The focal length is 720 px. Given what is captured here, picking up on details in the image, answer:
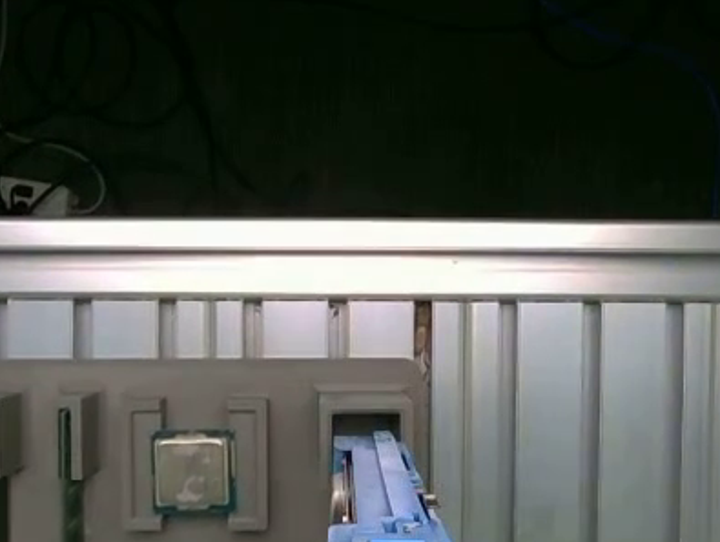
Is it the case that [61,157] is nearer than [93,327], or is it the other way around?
[93,327]

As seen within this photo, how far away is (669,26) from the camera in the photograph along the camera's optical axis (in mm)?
1207

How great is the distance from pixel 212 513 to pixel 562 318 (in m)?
0.186

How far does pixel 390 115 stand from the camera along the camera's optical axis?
46.64 inches

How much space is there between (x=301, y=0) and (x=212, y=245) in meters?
0.947

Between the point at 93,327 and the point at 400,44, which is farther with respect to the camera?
the point at 400,44

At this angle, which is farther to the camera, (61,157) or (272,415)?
(61,157)

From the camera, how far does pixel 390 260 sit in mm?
340

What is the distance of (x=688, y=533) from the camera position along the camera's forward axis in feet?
1.113

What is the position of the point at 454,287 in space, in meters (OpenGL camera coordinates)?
(0.044, -0.008, -0.340)

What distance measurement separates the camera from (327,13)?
1.185 m

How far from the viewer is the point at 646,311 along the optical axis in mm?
343

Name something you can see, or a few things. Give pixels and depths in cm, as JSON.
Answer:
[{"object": "grey fixture", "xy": [124, 407], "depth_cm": 31.7}, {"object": "processor chip", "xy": [192, 471], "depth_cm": 31.0}]

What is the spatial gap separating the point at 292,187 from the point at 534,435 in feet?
2.898

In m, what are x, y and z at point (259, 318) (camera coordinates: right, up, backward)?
(-0.047, -0.023, -0.338)

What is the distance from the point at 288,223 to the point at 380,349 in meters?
0.073

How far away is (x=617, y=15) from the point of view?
1.204 metres

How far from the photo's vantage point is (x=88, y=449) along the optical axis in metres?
0.307
